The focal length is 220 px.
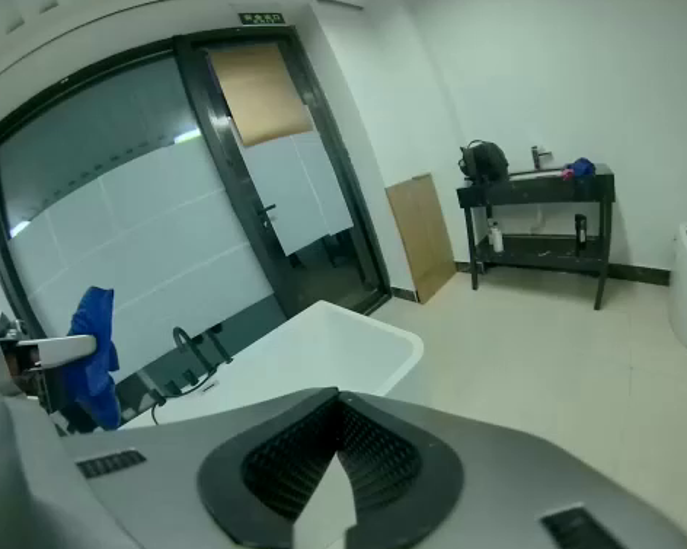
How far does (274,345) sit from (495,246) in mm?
1662

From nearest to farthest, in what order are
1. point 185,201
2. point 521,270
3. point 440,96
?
point 185,201
point 440,96
point 521,270

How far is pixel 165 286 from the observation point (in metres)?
1.16

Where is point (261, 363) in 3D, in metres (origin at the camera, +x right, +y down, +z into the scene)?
(-0.405, 0.435, 1.000)

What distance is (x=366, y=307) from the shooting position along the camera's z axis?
2.00m

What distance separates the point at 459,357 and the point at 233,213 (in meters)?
1.71

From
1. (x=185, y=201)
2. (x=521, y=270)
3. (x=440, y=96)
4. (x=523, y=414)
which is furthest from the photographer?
(x=521, y=270)

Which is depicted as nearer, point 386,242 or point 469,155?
point 469,155

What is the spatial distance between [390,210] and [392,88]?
110.9 centimetres

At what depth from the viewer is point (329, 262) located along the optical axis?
1.78 meters

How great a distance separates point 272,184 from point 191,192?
54.6cm

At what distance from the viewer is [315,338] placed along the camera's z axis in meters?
1.15

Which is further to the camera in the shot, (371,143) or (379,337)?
(371,143)

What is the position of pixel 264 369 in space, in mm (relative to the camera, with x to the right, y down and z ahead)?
(-394, 467, 1003)

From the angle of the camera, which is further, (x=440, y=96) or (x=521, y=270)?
(x=521, y=270)

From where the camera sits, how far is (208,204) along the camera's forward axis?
4.167 feet

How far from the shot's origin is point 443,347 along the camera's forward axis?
133.2 centimetres

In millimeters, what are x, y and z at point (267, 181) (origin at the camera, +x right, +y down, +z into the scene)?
(-528, -650, 1430)

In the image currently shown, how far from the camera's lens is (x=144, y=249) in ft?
3.54

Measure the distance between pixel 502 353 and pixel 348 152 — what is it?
182.0 centimetres

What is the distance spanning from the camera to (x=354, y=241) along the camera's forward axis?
6.193ft

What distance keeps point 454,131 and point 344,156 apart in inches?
36.95

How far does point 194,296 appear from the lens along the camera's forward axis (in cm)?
126.7
